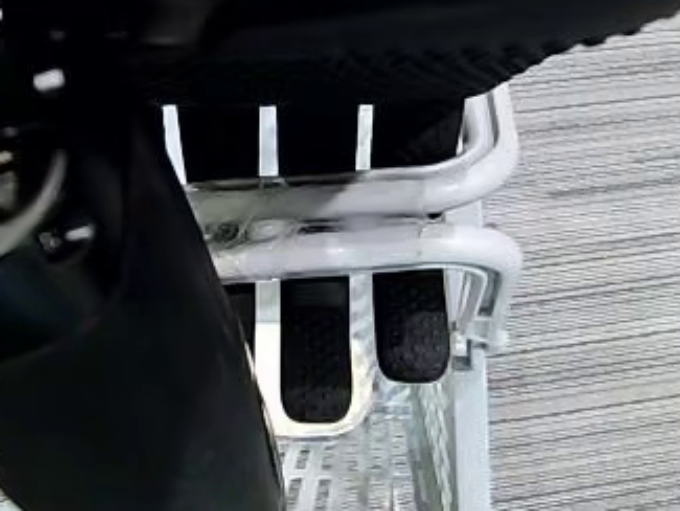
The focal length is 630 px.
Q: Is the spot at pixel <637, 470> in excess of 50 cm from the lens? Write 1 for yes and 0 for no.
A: 1
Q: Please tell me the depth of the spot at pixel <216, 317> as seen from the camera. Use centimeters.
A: About 6.4 cm.
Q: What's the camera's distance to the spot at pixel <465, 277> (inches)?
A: 5.3 in from the camera.
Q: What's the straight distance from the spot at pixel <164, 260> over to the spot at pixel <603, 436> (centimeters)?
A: 67.7 cm
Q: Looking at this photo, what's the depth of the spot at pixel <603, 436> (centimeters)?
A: 64.7 cm from the camera.
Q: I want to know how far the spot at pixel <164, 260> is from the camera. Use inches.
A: It's roughly 2.2 in from the lens.
